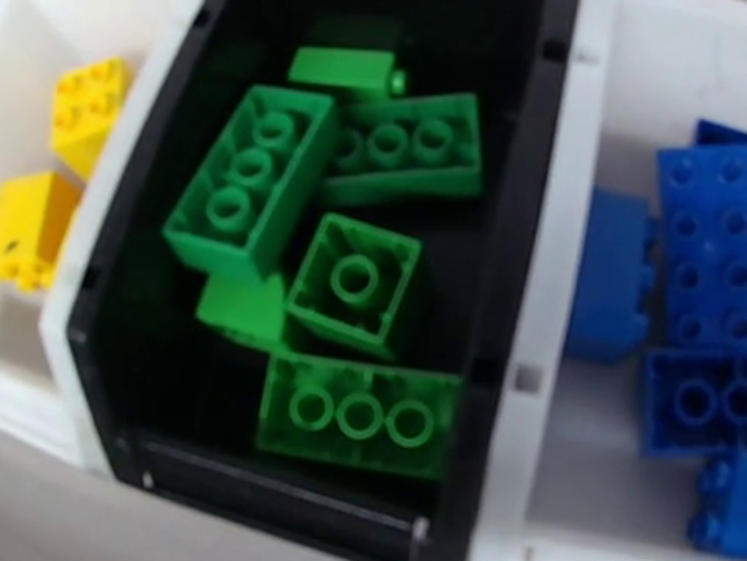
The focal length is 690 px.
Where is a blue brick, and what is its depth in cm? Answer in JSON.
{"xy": [616, 273], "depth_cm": 20.2}
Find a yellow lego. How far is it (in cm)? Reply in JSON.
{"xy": [87, 97], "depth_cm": 22.6}
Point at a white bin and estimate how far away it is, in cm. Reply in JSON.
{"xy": [557, 547], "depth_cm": 17.2}
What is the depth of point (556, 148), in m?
0.168
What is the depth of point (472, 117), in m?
0.232
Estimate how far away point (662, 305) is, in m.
0.219
